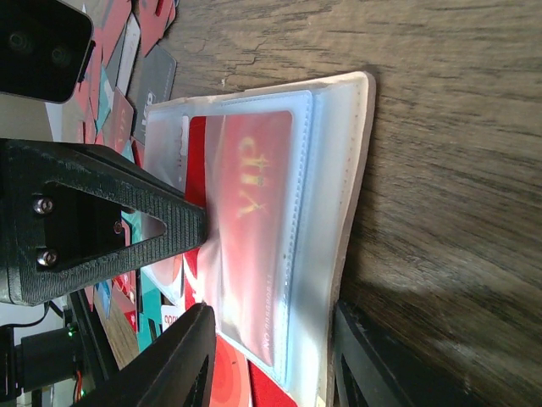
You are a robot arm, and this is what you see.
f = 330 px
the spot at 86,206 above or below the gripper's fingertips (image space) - Above.
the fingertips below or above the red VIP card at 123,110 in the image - Below.
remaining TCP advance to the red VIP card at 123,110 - 195 mm.
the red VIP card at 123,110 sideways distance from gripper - 121 mm left.
